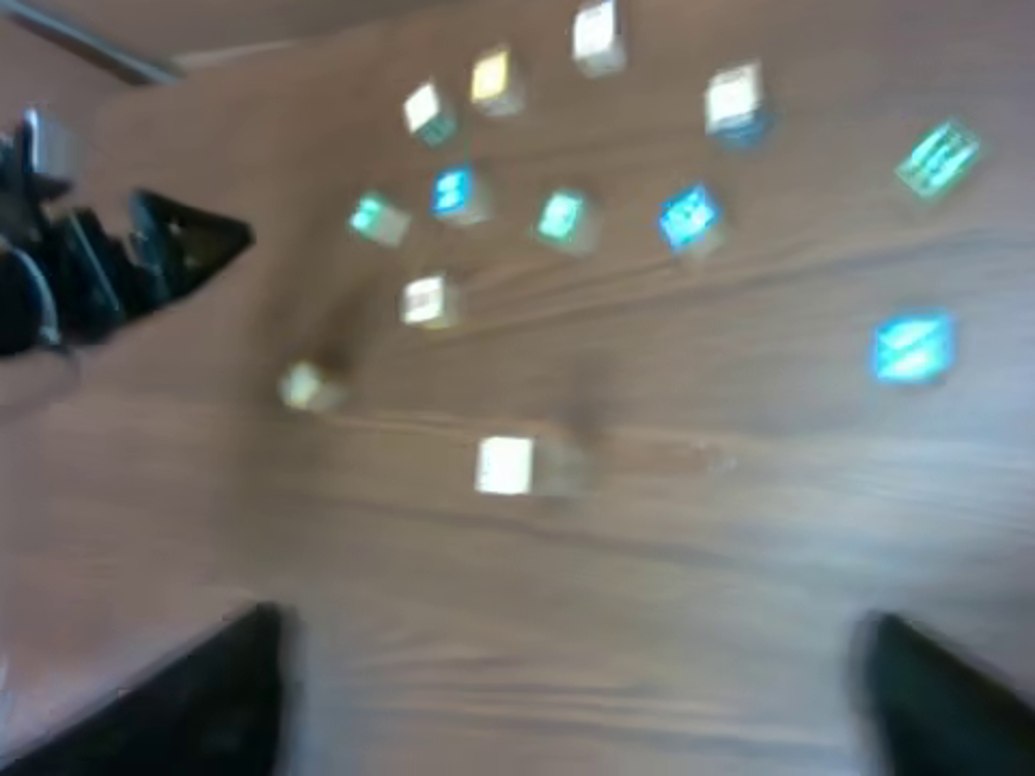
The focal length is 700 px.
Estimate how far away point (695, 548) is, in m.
0.437
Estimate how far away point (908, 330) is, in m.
0.368
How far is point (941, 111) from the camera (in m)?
0.406
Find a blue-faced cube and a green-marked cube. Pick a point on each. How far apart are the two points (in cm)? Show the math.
Blue-faced cube: at (915, 337), depth ≈ 36.6 cm
Green-marked cube: at (566, 229), depth ≈ 48.2 cm
Difference across the image ≈ 20.5 cm
Depth difference = 48.2 − 36.6 = 11.6 cm
Distance = √(difference across the image² + depth difference²) = √(20.5² + 11.6²) = 23.6 cm
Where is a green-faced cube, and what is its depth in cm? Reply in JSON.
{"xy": [378, 223], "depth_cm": 57.9}
